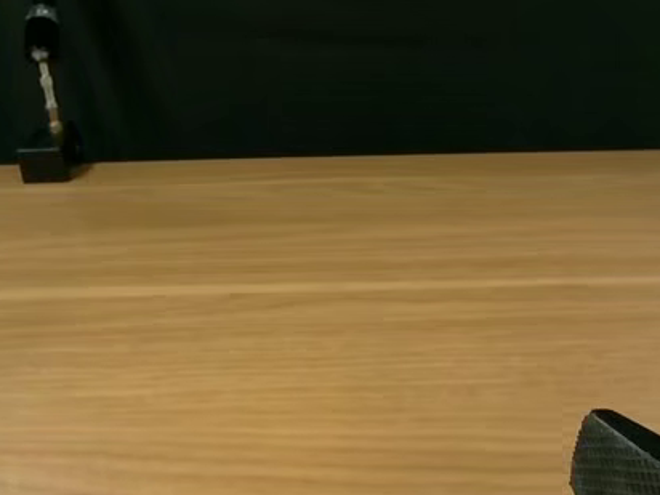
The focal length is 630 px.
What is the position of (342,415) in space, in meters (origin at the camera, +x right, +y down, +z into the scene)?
(0.005, 0.087, 0.327)

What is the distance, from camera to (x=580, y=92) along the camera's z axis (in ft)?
2.276

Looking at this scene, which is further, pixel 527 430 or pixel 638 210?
pixel 638 210

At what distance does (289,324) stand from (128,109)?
0.406 meters

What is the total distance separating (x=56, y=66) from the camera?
649mm

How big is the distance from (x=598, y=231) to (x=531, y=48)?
0.261 meters

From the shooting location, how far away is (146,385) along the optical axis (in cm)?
34.1

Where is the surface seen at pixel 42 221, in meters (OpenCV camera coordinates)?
(-0.243, -0.021, 0.504)

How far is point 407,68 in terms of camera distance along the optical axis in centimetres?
67.3

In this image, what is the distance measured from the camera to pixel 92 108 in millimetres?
676

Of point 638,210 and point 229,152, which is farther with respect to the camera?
point 229,152

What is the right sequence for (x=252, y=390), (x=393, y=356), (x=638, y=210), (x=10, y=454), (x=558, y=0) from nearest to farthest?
(x=10, y=454) < (x=252, y=390) < (x=393, y=356) < (x=638, y=210) < (x=558, y=0)

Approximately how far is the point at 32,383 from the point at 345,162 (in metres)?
0.365

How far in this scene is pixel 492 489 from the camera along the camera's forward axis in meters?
0.291

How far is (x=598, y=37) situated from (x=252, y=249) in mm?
449

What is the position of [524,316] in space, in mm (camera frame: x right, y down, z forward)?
(121, 43, 404)

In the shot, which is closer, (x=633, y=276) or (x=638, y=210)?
(x=633, y=276)

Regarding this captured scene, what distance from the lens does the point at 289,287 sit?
42.6 cm

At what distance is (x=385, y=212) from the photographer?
52.4cm

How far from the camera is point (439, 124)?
0.704m

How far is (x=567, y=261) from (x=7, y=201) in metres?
0.470

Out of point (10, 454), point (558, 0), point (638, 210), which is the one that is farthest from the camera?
point (558, 0)

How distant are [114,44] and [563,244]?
19.22 inches
